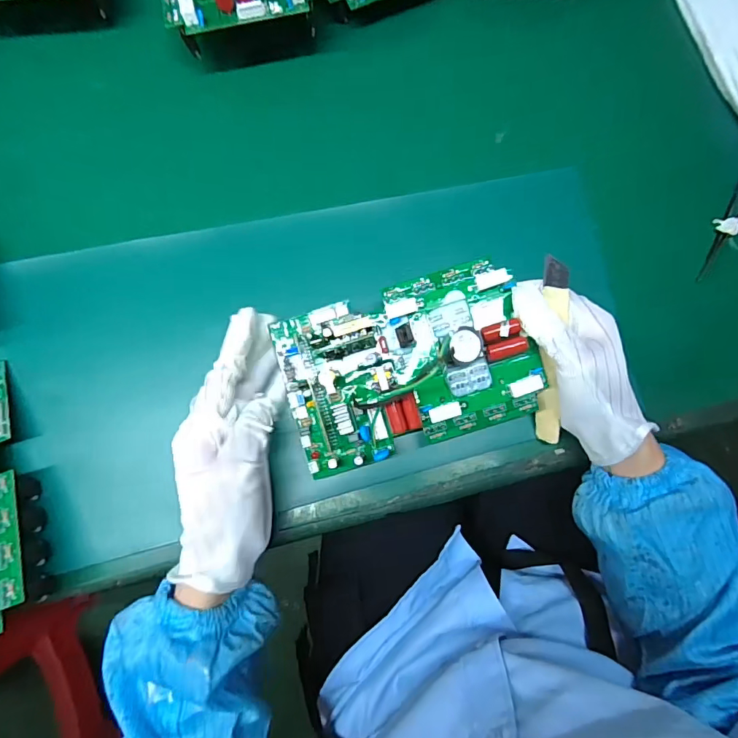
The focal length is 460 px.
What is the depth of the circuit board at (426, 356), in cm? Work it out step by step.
Edge pixels: (289, 410), (528, 337)
Actual span: about 17.2 cm
Apparent span = sqrt((528 - 289)^2 + (410 - 337)^2) = 250 px
Depth = focal length * actual span / apparent span = 460 * 17.2 / 250 = 31.6 cm
